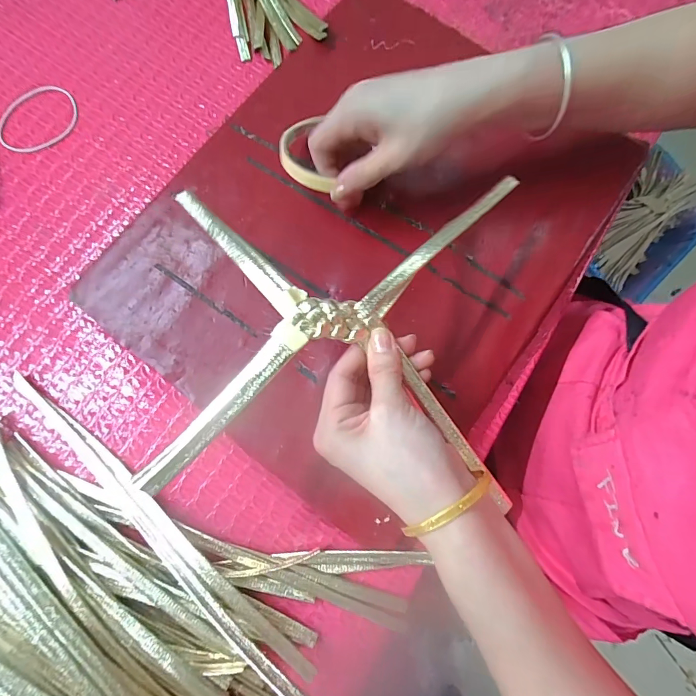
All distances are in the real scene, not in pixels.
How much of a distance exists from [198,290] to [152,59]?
249mm

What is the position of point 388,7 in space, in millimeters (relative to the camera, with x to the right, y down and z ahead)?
(36, -307, 348)

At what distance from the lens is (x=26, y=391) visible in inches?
11.87

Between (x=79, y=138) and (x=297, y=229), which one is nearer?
(x=297, y=229)

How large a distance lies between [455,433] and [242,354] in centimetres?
16.2

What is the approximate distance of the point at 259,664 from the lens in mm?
224

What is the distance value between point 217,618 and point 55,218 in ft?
1.115

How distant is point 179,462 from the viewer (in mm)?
189

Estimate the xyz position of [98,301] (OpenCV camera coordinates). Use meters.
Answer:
(-0.191, -0.036, 0.296)

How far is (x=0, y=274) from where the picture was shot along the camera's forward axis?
31.8 centimetres

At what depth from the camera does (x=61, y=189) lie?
0.338m

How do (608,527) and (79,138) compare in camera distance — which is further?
(79,138)

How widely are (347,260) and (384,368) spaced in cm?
12.9

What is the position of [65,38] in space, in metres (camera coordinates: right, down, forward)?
(-0.272, -0.299, 0.373)

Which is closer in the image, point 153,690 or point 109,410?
point 153,690

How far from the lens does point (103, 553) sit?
0.860ft

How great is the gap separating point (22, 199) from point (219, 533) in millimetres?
329

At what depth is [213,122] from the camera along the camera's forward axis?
0.353m

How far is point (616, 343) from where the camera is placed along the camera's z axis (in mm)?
337

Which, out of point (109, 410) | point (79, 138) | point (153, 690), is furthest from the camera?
point (79, 138)

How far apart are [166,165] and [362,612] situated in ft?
1.293

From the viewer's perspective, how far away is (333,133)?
0.251 m

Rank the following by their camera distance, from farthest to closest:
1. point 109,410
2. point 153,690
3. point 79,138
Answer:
point 79,138, point 109,410, point 153,690
